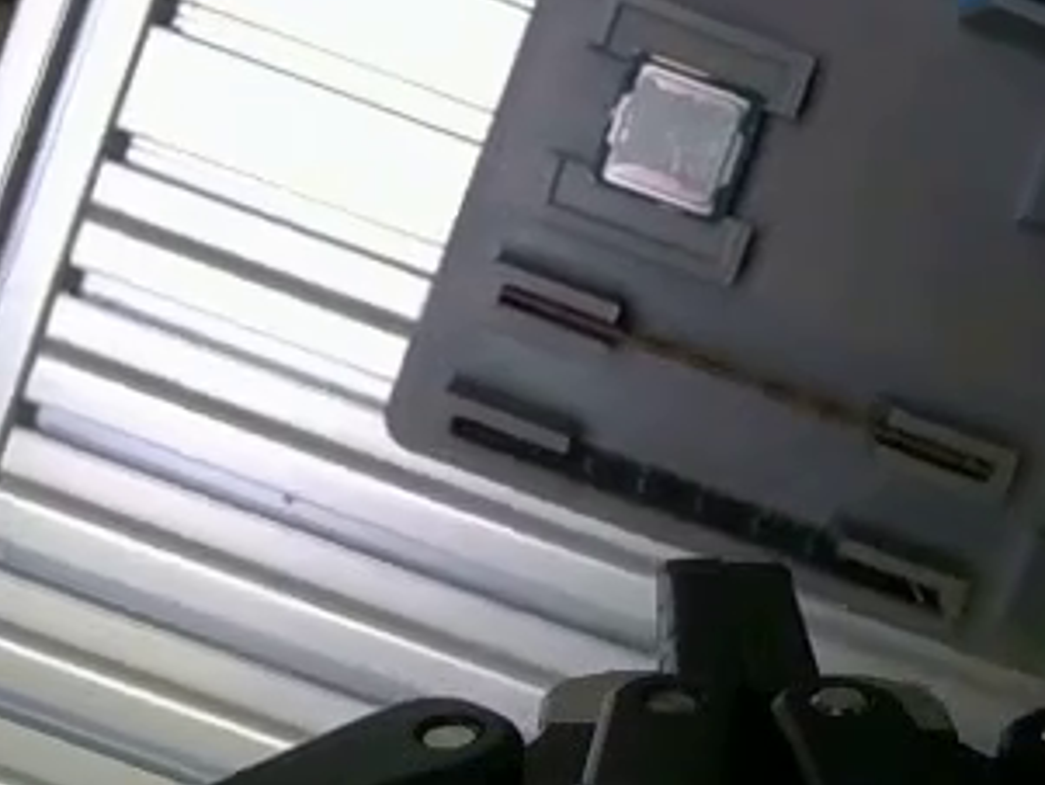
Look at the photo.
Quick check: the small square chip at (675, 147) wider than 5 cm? no
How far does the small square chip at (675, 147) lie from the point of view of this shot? 356 mm
